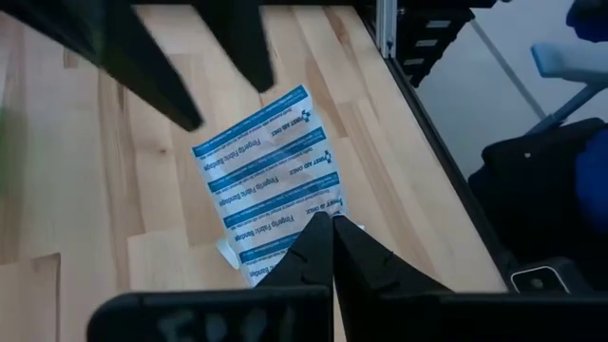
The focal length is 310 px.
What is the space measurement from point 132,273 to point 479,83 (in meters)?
1.637

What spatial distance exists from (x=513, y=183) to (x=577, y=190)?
4.06 inches

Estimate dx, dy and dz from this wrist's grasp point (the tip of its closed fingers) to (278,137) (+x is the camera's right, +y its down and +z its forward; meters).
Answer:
(-0.020, -0.032, 0.003)

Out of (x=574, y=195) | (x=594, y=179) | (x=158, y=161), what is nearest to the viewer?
(x=158, y=161)

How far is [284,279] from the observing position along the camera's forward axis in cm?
6.2

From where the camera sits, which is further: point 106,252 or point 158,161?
point 158,161

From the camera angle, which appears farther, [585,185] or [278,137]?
[585,185]

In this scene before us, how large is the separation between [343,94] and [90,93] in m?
0.260

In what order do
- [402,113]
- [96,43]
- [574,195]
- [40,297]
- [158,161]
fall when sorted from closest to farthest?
[96,43] < [40,297] < [158,161] < [402,113] < [574,195]

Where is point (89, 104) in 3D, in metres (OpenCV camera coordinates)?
(-0.202, -0.064, 0.283)

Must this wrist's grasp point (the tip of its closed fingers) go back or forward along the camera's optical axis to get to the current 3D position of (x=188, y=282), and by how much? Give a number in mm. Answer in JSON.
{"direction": "forward", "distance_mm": 124}

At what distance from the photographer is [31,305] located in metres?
0.205

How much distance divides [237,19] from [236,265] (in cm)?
18.2

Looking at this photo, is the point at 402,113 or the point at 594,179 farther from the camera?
the point at 594,179

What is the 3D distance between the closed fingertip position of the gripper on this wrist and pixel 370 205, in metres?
0.198

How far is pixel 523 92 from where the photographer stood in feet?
5.003

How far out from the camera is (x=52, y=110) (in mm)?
273

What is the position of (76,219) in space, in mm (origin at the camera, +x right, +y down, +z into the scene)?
(-178, 36, 236)

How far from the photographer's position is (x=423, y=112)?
0.376 metres

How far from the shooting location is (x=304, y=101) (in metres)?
0.105

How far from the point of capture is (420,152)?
1.134 feet

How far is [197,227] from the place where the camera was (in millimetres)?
254

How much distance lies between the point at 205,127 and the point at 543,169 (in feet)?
2.231

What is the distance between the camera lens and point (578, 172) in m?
0.588

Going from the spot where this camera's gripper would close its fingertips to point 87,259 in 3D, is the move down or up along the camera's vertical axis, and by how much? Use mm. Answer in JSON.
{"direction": "down", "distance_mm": 45}

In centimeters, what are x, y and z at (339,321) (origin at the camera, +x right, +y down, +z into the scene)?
(2.6, 11.7, 24.4)

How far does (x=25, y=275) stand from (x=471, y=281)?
0.358 metres
